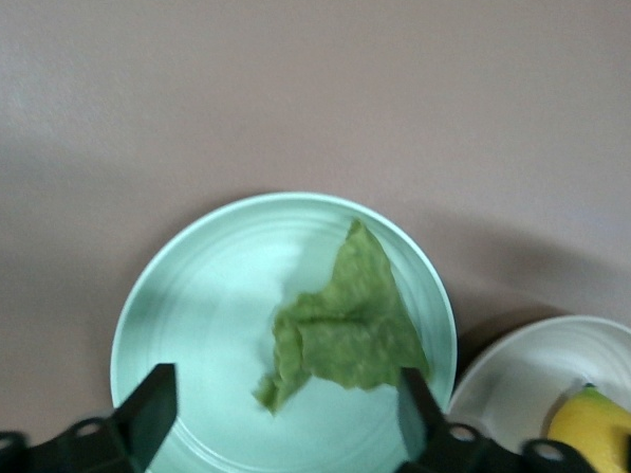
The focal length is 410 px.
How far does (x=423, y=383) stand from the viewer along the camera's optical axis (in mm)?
139

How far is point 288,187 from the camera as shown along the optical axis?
24.6cm

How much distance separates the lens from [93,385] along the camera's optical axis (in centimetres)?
23.3

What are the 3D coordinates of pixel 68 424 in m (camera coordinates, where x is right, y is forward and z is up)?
(-0.141, 0.232, -0.107)

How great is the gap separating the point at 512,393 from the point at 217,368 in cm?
19.1

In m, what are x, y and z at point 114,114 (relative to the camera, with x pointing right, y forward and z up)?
(-0.111, 0.224, 0.067)

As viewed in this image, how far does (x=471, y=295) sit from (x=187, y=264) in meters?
0.183

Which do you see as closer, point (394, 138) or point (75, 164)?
point (75, 164)

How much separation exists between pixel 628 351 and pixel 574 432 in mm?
75

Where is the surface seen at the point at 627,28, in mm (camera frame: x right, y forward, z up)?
(216, 282, 144)

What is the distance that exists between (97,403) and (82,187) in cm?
12.4

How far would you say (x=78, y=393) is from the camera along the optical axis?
232 millimetres

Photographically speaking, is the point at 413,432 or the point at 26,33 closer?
the point at 413,432

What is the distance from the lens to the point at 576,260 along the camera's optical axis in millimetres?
288

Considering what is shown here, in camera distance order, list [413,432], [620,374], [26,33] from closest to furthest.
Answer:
1. [413,432]
2. [26,33]
3. [620,374]

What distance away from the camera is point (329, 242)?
0.795 feet

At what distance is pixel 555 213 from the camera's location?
0.924ft

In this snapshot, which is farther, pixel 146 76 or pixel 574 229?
pixel 574 229

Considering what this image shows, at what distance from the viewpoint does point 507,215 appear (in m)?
0.275

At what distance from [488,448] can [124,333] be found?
0.573ft

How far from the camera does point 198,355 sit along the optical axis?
0.765 feet

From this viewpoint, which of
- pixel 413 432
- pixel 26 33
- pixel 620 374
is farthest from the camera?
pixel 620 374

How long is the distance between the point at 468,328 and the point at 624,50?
22.1 centimetres
